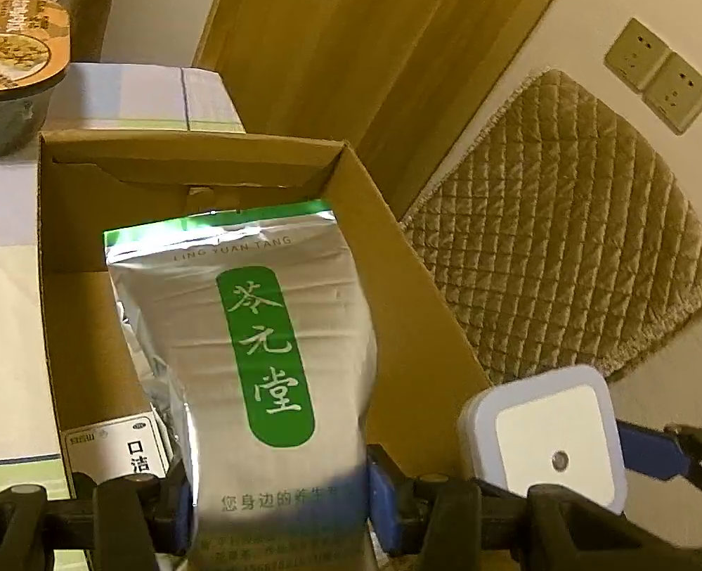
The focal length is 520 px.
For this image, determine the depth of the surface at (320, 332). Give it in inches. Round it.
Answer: 5 in
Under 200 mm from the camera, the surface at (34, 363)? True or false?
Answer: false
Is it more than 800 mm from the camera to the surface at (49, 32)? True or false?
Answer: false
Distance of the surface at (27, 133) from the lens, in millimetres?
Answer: 386 mm
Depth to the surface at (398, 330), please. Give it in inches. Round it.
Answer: 13 in
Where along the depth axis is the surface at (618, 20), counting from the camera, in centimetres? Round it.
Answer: 61 cm
